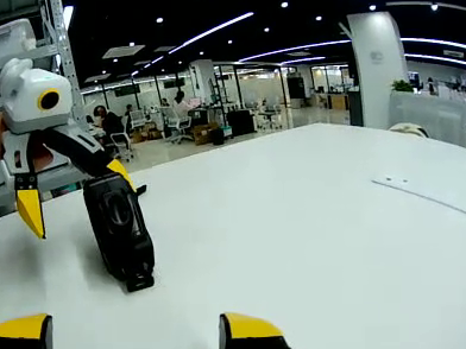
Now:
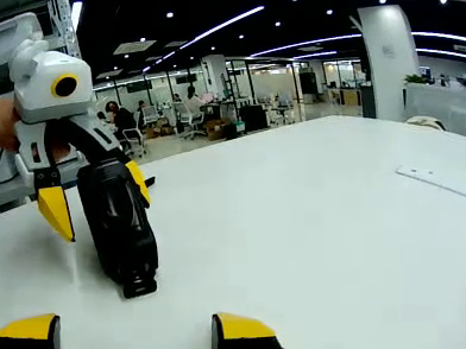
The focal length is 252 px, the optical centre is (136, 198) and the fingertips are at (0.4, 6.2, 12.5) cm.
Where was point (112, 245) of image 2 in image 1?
[116, 248]
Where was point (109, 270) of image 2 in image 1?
[113, 269]
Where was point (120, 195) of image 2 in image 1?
[123, 205]
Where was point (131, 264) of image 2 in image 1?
[131, 264]
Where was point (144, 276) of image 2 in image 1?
[144, 273]
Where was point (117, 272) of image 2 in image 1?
[121, 271]
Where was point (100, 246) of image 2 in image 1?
[104, 249]
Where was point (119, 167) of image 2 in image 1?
[121, 181]
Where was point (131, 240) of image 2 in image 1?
[131, 243]
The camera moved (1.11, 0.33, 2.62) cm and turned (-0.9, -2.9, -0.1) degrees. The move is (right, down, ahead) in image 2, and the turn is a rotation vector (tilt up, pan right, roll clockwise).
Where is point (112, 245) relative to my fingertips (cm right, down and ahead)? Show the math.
Match in image 1: (116, 248)
Lens distortion: small
Without the rotation = (116, 248) rotated by (0.9, 2.9, 0.1) degrees = (129, 244)
Parallax in x = 129 − 112 = 17 px
Pixels from centre = 129 − 136 = -7 px
Depth = (focal length × move right − pixels from centre × move ahead) / parallax = (252 × 1.11 − (-7) × 2.62) / 17 = (279.72 − (-18.34)) / 17 = 298.06 / 17 = 17.5 cm
Right of the camera = (x − centre x) × depth / focal length = (112 − 136) × 17.5 / 252 = -1.7 cm
Down from the camera = (y − centre y) × depth / focal length = (245 − 198) × 17.5 / 252 = 3.3 cm
From the fingertips = (right, down, depth) − fingertips = (-1.7, 3.3, 17.5) − (0.4, 6.2, 12.5) = (-2.1, -2.9, 5.0) cm
Between the fingers? no
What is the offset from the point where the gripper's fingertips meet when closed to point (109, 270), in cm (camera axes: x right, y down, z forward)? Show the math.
Match in image 1: (113, 269)
Lens distortion: small
Without the rotation = (113, 269) rotated by (0.9, 2.9, 0.1) degrees = (126, 264)
Parallax in x = 126 − 109 = 17 px
Pixels from centre = 126 − 136 = -10 px
Depth = (focal length × move right − pixels from centre × move ahead) / parallax = (252 × 1.11 − (-10) × 2.62) / 17 = (279.72 − (-26.2)) / 17 = 305.92 / 17 = 18.0 cm
Right of the camera ≈ -2.0 cm
Down from the camera ≈ 5.3 cm
From the fingertips = (right, down, depth) − fingertips = (-2.0, 5.3, 18.0) − (0.4, 6.2, 12.5) = (-2.4, -0.9, 5.5) cm
Between the fingers? no
